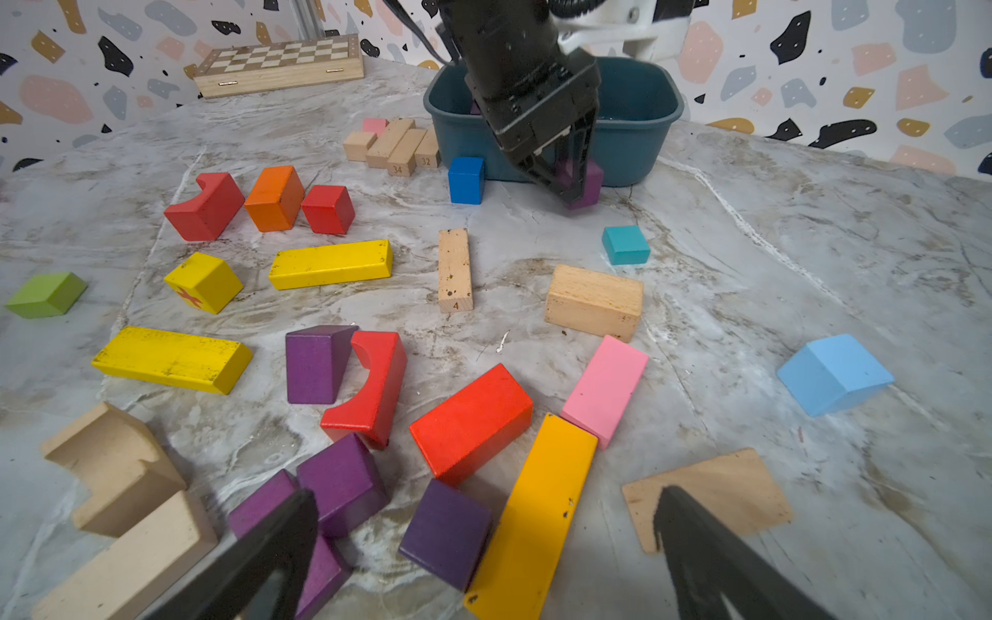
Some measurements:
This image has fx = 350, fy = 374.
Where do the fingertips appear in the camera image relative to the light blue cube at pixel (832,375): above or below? below
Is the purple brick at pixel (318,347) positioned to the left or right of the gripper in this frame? left
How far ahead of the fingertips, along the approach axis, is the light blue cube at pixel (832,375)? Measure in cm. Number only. 8.9
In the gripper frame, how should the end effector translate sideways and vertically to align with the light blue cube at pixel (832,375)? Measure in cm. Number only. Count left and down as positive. -18.1, +2.5
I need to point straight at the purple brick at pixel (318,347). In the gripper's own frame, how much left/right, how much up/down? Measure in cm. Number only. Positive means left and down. +10.6, +2.8
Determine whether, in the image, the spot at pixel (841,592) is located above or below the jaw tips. below
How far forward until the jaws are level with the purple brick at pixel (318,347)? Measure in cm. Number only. 11.7
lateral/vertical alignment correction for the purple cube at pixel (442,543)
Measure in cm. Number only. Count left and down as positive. +2.0, +5.8
